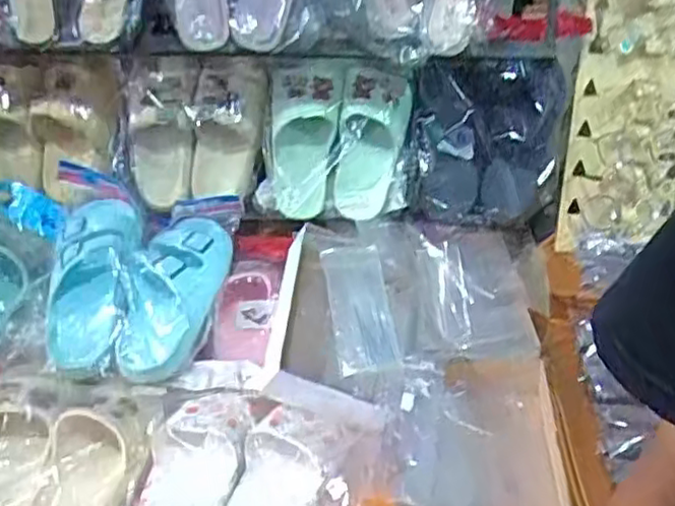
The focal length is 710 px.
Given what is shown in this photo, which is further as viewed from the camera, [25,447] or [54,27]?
[54,27]

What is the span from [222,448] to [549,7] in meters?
0.667

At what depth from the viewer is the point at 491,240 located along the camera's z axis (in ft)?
3.191

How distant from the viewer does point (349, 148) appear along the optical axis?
948mm

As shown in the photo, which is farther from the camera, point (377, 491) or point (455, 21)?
point (455, 21)

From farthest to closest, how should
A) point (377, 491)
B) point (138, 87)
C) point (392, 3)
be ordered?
point (138, 87) > point (392, 3) > point (377, 491)

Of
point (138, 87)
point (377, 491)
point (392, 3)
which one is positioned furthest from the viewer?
point (138, 87)

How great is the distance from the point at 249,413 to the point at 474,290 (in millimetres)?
321

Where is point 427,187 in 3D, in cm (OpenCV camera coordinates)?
(12.2, -8.9, 95.7)

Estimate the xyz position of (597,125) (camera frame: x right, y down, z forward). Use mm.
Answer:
(352, -173, 960)

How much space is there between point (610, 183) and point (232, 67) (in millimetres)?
536

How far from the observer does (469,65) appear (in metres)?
0.906

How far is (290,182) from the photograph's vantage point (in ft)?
3.159

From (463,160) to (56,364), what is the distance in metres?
0.570

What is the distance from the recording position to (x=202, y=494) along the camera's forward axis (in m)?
0.733

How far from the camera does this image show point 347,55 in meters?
0.892

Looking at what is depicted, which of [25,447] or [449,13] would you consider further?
[449,13]

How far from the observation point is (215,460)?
29.75 inches

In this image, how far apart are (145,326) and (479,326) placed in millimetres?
410

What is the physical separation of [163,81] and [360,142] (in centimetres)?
28.7

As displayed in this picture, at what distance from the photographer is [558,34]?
901 millimetres

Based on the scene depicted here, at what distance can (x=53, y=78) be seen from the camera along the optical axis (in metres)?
1.001

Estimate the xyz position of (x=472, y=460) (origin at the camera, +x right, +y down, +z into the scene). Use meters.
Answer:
(0.146, 0.225, 0.767)
